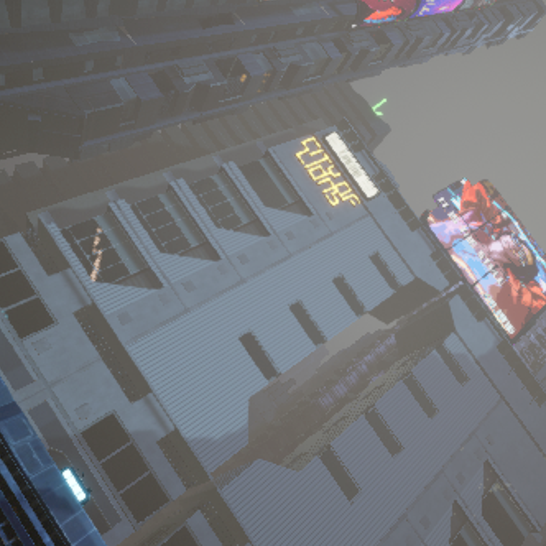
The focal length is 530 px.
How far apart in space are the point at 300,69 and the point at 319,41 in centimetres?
551

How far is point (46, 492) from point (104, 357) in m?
31.2

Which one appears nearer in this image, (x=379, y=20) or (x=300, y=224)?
(x=300, y=224)

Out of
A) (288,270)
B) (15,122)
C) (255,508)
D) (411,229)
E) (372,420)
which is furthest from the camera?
(411,229)

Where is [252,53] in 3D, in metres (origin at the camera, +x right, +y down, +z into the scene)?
(-1.84, -23.62, 56.90)

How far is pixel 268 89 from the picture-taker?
2351 inches

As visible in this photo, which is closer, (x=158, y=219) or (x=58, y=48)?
(x=58, y=48)

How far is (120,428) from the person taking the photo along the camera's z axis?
42.7m

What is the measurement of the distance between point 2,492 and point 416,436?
41.6 meters

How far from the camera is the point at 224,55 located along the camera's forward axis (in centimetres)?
5481

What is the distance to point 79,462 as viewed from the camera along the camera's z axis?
40854 mm

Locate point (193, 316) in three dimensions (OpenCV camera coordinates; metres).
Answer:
(-6.45, 3.66, 47.98)

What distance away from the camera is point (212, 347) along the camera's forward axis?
47.4 meters

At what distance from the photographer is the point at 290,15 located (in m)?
57.3

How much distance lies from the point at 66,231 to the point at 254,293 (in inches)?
649

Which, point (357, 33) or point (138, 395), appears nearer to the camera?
point (138, 395)

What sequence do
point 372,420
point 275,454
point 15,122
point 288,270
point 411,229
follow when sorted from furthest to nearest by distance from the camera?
point 275,454 → point 411,229 → point 288,270 → point 372,420 → point 15,122

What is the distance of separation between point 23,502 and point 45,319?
97.2 feet

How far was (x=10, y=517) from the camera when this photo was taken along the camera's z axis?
53.0ft

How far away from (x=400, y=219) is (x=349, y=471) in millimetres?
29497

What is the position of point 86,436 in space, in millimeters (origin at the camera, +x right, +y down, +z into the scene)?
(-12918, 11688, 41757)

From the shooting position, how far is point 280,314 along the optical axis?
50925 mm

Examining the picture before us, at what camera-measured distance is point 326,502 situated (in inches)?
1777
